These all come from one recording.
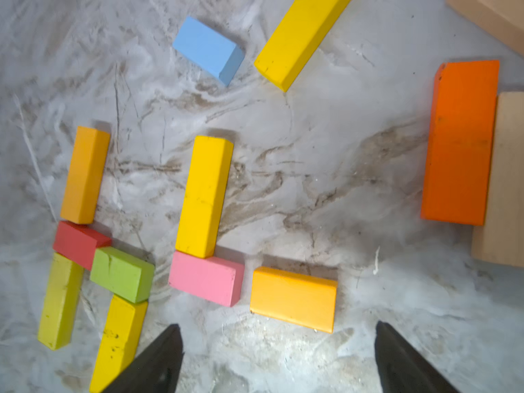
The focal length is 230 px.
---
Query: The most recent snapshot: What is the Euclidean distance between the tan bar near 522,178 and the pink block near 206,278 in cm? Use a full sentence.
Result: distance from the tan bar near 522,178 to the pink block near 206,278 is roughly 20.9 cm
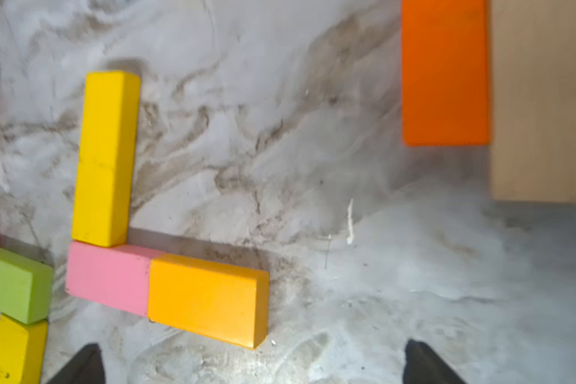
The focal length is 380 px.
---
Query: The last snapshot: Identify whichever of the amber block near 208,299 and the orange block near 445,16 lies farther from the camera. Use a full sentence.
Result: As for the amber block near 208,299 and the orange block near 445,16, the farther away is the amber block.
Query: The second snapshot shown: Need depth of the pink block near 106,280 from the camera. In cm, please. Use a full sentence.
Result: The distance from the camera to the pink block near 106,280 is 20.3 cm.
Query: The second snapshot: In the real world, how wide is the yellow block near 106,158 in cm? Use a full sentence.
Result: The real width of the yellow block near 106,158 is roughly 3.2 cm.
